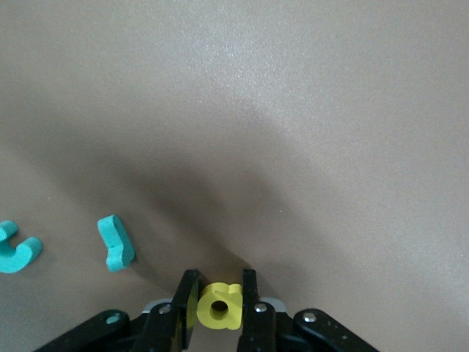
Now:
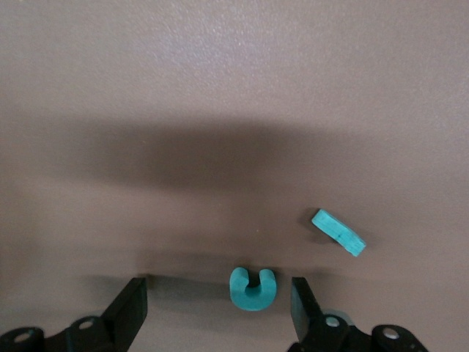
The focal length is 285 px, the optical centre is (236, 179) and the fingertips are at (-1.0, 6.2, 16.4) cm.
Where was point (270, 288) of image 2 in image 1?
[22, 255]
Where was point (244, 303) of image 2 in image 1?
out of view
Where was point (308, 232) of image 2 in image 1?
[90, 224]
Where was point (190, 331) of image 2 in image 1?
out of view
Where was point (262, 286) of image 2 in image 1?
[17, 250]
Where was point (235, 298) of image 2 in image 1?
out of view
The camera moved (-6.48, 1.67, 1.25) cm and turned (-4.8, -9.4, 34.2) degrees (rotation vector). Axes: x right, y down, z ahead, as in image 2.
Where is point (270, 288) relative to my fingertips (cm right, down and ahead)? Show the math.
In image 1: (22, 255)
Lens distortion: small
Without the rotation = (22, 255) rotated by (4.8, 9.4, -34.2) degrees = (152, 308)
Disparity in x = 152 − 270 = -118 px
Pixels from centre = 152 − 236 = -84 px
Depth = (focal length × move right − pixels from centre × move ahead) ÷ disparity = (285 × (-6.48) − (-84) × 1.25) ÷ (-118) = (-1846.8 − (-105)) ÷ (-118) = -1741.8 ÷ (-118) = 14.8 cm
Right of the camera = (x − centre x) × depth ÷ focal length = (270 − 236) × 14.8 ÷ 285 = 1.8 cm
Down from the camera = (y − centre y) × depth ÷ focal length = (288 − 179) × 14.8 ÷ 285 = 5.7 cm
Offset = (right, down, depth) − fingertips = (1.8, 5.7, 14.8) − (-1.0, 6.2, 16.4) = (2.8, -0.5, -1.6) cm
Between the fingers? maybe
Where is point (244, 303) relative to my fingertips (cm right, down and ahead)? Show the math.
In image 1: out of view, so can't triangulate
Estimated depth ≈ 14.8 cm
Right of the camera = (x − centre x) × depth ÷ focal length = (244 − 236) × 14.8 ÷ 285 = 0.4 cm
Down from the camera = (y − centre y) × depth ÷ focal length = (303 − 179) × 14.8 ÷ 285 = 6.4 cm
Offset = (right, down, depth) − fingertips = (0.4, 6.4, 14.8) − (-1.0, 6.2, 16.4) = (1.4, 0.2, -1.6) cm
Between the fingers? yes
